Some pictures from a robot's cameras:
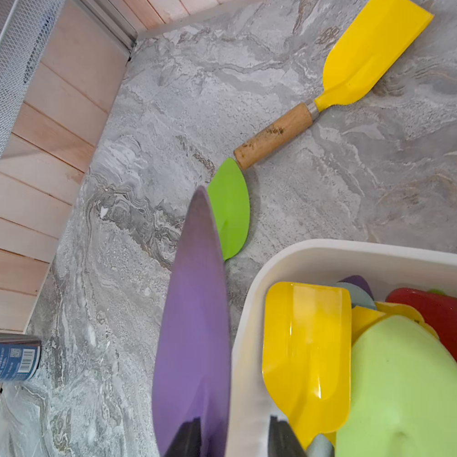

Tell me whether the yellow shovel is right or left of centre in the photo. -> right
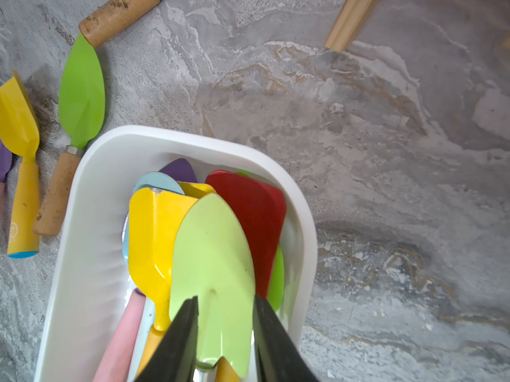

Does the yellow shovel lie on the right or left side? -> left
